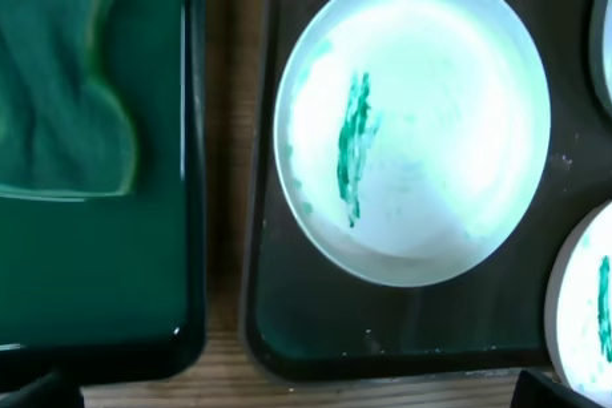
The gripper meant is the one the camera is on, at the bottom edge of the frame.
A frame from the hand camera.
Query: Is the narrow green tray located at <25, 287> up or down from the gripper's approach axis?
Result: Down.
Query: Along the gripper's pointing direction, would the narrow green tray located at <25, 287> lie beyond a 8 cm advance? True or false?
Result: True.
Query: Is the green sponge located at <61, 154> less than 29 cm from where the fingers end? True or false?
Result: True.
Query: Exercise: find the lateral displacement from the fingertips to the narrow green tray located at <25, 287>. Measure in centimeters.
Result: Left 14.5 cm.
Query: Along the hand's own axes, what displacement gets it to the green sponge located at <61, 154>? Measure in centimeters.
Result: Left 10.9 cm; up 2.0 cm; forward 12.5 cm.
